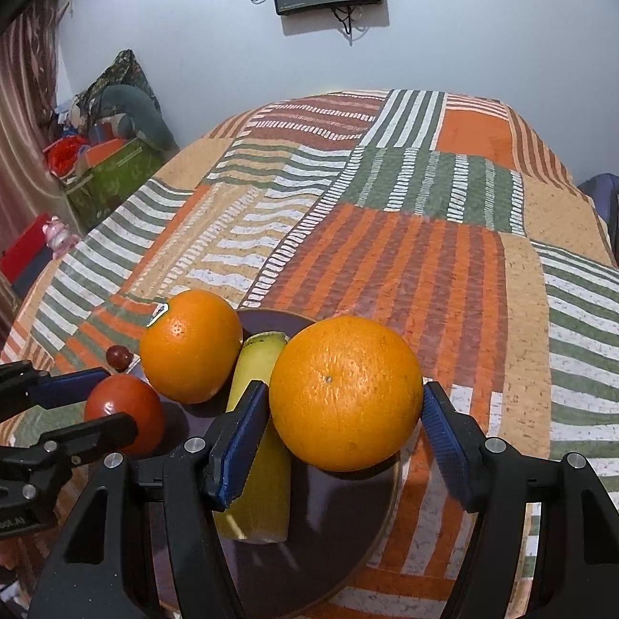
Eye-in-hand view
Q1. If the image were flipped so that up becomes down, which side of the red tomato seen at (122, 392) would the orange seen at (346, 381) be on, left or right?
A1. right

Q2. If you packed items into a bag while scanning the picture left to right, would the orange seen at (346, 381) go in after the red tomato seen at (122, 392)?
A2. yes

